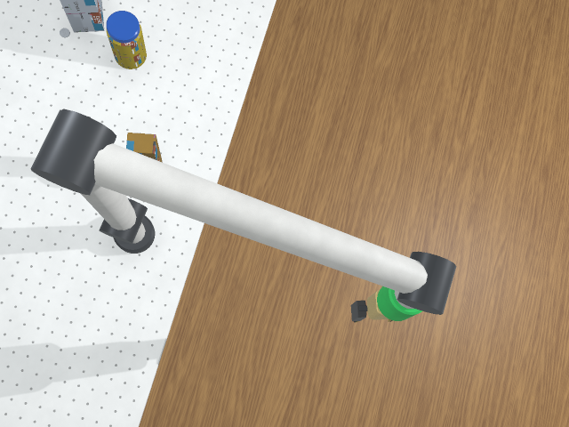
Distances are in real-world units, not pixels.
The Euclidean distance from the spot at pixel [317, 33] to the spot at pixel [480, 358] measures 1.45 metres.
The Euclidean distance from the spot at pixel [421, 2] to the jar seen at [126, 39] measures 1.68 metres.
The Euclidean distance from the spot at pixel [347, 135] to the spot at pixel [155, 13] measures 1.12 metres.
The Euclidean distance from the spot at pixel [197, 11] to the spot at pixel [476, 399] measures 1.70 metres.
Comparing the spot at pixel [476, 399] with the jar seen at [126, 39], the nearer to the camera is the jar seen at [126, 39].
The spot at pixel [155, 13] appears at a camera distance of 1.20 metres.
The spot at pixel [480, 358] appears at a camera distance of 2.09 metres.
